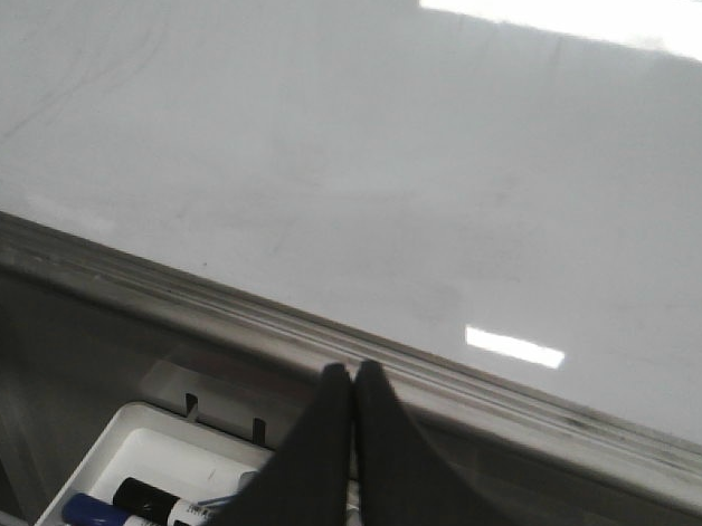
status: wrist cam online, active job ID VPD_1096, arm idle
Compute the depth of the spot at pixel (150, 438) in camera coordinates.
314 mm
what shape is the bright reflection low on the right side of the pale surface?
It's a thin, slanted rectangle.
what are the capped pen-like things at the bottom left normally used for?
They look like markers, which are normally used for writing or drawing.
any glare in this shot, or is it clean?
Yes, there's blown-out glare at the top right and a smaller bright reflection lower down on the pale surface.
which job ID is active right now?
The active job ID is VPD_1096.
